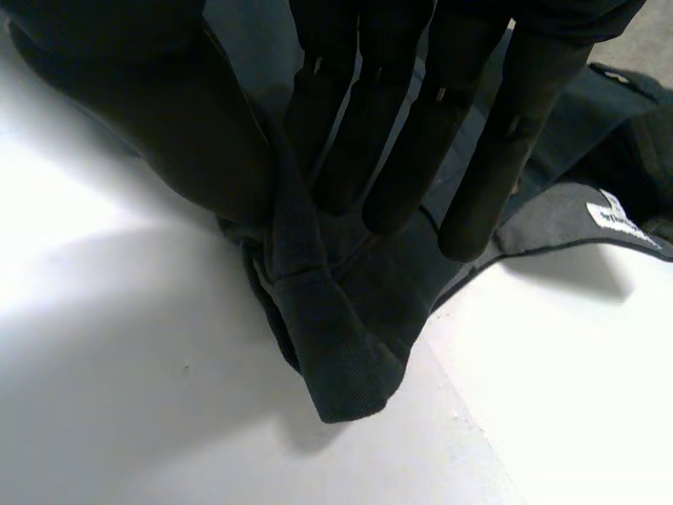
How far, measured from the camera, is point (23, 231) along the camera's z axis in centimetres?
13.9

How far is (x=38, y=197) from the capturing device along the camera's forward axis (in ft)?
0.478

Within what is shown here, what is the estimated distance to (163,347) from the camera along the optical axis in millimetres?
140

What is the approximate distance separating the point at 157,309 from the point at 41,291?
1.41 inches

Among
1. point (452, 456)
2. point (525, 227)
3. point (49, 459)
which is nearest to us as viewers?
point (49, 459)

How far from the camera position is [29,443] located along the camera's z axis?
0.115 meters

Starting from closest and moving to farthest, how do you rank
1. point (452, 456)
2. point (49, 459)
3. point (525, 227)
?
point (49, 459) < point (452, 456) < point (525, 227)

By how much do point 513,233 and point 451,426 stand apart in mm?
127

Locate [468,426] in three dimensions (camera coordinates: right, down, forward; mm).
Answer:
(58, 76, 176)

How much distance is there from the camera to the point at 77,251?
143 millimetres

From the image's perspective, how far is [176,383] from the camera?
13.6 centimetres

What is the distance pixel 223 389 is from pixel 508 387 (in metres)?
0.136

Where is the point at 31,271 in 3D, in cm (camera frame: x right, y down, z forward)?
(-9.9, 0.8, 13.5)

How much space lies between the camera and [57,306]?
13.3 cm

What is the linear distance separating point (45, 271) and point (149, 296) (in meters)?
0.033

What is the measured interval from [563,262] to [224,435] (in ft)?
0.776

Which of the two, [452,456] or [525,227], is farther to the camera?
[525,227]

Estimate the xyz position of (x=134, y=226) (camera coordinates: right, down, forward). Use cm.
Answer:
(-7.5, -0.8, 15.5)

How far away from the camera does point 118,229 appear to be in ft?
0.499

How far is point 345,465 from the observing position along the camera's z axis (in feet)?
0.481

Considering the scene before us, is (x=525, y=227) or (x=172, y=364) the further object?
(x=525, y=227)

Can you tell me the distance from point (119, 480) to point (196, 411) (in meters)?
0.027

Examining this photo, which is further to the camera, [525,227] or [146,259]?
[525,227]
